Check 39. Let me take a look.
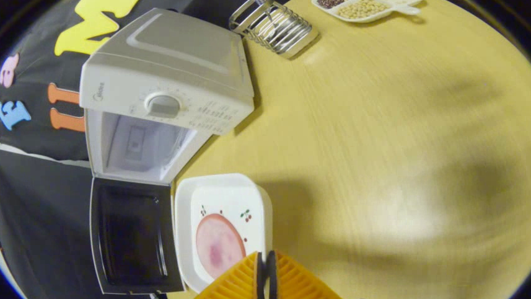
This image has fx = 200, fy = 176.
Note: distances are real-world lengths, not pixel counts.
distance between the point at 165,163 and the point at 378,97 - 49.8 cm
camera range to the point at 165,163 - 48.0 cm
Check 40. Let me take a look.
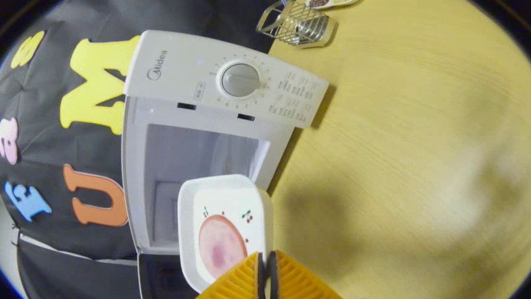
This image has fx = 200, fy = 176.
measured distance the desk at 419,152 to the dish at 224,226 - 20.6 cm
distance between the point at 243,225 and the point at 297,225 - 15.4 cm
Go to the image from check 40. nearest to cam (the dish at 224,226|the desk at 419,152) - the desk
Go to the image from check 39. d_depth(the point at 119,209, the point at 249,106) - 14.6 cm
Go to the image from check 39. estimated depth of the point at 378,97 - 15.4 cm
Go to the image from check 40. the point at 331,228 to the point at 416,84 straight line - 21.6 cm
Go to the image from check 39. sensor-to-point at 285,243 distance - 19.8 cm
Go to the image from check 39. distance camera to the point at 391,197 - 13.0 cm
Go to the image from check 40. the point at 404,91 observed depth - 16.4 cm
